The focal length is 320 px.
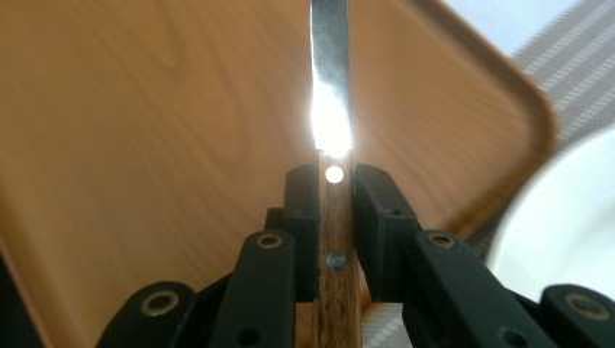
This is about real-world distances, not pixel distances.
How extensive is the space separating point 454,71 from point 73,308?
0.24 metres

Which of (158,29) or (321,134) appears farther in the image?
(158,29)

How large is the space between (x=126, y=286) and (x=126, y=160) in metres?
0.07

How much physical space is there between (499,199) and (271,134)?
12.4 cm

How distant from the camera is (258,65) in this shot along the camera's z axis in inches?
7.34

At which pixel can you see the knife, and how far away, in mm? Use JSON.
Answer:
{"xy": [331, 65], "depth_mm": 97}

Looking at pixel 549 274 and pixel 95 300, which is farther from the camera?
pixel 95 300

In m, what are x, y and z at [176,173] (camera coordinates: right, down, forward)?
(-0.071, 0.000, 0.172)

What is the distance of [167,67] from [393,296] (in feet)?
0.59

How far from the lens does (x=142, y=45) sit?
0.638 feet

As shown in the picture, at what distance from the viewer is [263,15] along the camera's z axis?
196 mm

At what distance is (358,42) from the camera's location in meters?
0.19

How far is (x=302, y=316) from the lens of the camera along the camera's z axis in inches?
5.48

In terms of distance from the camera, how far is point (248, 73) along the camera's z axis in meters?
0.19

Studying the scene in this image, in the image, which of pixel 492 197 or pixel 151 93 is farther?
pixel 151 93

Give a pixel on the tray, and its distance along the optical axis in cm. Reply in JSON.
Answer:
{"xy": [145, 115], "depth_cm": 18.2}

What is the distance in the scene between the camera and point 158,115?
7.16 inches

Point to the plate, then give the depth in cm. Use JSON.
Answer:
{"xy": [573, 224], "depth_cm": 13.0}

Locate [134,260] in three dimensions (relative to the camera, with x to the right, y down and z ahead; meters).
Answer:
(-0.089, 0.045, 0.161)

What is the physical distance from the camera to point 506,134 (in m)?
0.17
